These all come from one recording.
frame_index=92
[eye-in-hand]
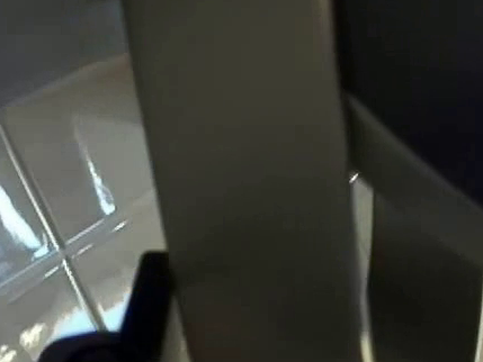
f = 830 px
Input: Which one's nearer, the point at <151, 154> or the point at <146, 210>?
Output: The point at <151, 154>.
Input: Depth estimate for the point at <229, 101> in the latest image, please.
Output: About 122 mm.
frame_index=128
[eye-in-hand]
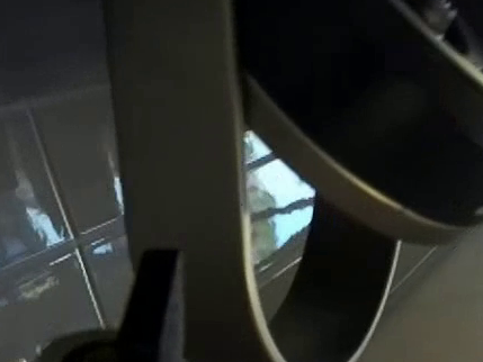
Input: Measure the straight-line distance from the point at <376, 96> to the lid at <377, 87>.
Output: About 2 mm.
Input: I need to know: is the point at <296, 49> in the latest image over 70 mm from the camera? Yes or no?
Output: Yes.
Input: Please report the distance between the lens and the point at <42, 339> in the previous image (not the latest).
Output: About 502 mm.
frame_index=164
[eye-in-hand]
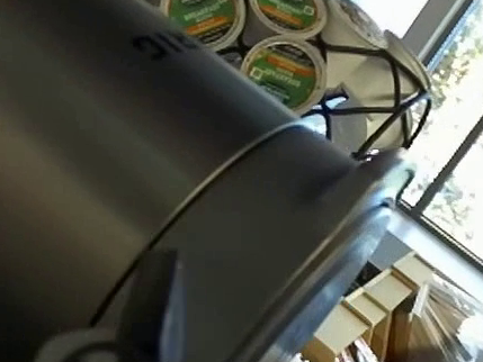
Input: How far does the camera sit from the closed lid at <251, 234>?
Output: About 208 mm.
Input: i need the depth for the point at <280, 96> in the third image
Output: About 469 mm.
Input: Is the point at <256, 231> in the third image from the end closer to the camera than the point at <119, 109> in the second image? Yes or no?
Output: Yes.
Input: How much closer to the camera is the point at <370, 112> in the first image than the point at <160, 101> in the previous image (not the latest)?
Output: 60 mm.
